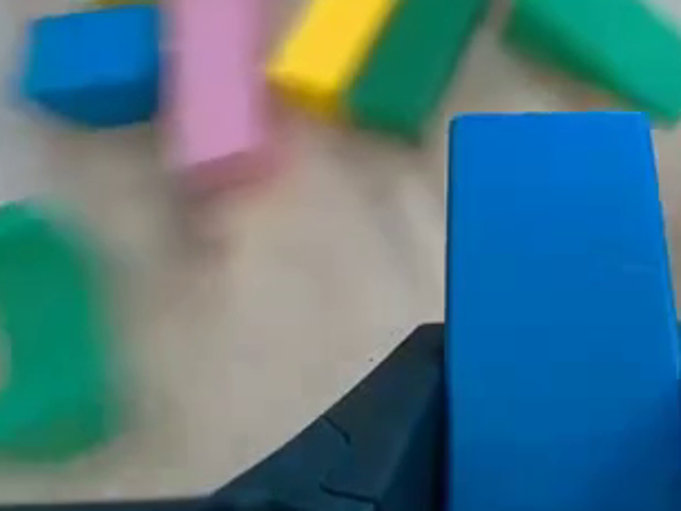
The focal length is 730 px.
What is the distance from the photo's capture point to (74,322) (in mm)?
208

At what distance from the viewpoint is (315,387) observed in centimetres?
19.5

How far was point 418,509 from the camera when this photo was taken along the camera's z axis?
0.247 feet

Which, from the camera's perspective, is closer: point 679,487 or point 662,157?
point 679,487

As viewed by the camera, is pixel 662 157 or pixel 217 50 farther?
pixel 217 50

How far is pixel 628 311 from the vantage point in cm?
8.7

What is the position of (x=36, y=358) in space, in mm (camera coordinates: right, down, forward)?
(-73, 25, 198)

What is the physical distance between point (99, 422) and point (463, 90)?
13.5 cm

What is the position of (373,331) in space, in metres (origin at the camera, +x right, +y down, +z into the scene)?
(0.010, 0.020, 0.197)

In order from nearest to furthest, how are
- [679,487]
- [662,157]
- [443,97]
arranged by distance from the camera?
[679,487]
[662,157]
[443,97]

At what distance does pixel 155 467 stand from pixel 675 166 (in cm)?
16.0

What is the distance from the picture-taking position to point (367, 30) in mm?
221

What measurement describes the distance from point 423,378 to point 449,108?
0.482 ft

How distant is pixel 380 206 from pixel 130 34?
94 mm

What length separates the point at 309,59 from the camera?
22.2 centimetres

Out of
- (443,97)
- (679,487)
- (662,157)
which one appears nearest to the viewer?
(679,487)

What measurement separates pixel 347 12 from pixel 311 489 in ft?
0.62

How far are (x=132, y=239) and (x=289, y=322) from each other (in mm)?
57

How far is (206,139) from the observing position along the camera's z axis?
220mm

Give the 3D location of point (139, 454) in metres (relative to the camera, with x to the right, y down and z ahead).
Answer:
(-0.050, 0.051, 0.202)

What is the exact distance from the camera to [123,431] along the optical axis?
205 mm

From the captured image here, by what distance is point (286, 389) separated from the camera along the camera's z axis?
0.647ft

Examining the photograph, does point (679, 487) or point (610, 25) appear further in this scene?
point (610, 25)
